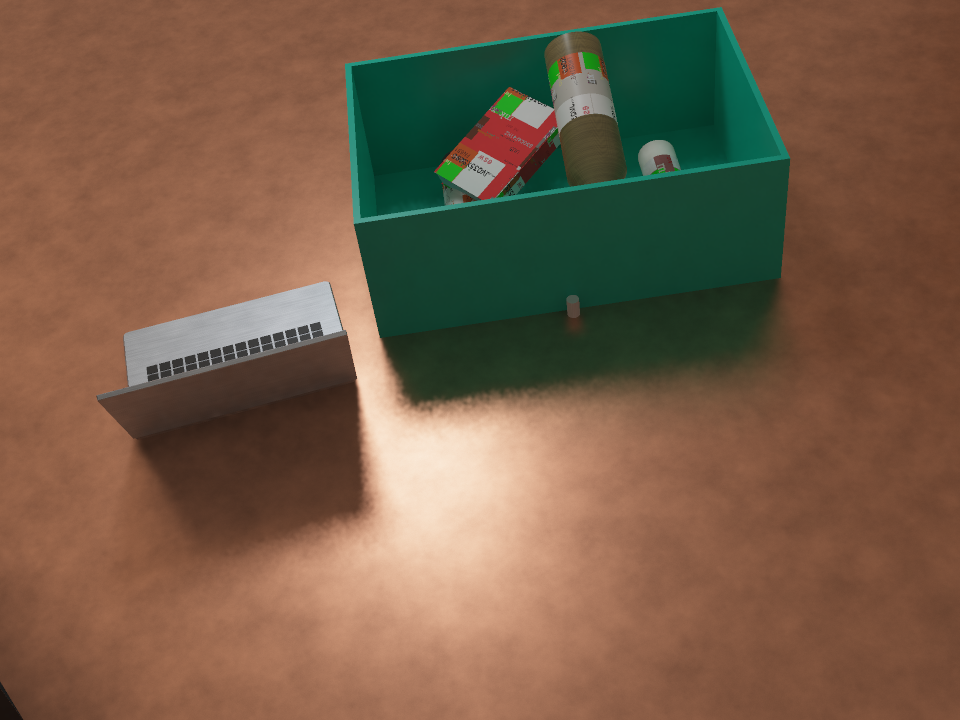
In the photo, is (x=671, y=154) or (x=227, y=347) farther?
(x=671, y=154)

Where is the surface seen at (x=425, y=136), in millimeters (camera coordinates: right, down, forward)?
(-90, -370, 2143)

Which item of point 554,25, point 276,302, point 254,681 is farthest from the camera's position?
point 554,25

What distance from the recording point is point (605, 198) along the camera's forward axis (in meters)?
1.775

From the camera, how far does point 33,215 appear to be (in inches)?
87.39

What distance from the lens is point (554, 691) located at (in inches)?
58.35

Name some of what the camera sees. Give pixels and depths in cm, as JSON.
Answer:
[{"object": "book", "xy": [502, 148], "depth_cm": 199.5}, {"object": "cap", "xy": [573, 306], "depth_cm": 188.7}]

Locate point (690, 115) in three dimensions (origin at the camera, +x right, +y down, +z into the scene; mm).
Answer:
(353, -409, 2169)

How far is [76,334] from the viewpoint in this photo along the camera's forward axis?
1995 millimetres

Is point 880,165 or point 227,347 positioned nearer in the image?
point 227,347

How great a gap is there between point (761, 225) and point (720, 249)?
0.067 m

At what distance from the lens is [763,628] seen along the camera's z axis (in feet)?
4.954

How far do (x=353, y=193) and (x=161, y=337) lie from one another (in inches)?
15.37

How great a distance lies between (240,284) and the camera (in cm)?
203.6

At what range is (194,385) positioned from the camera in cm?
167.8

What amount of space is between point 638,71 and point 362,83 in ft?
1.463

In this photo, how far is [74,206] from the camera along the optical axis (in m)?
2.225

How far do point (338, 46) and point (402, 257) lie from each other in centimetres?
83.7
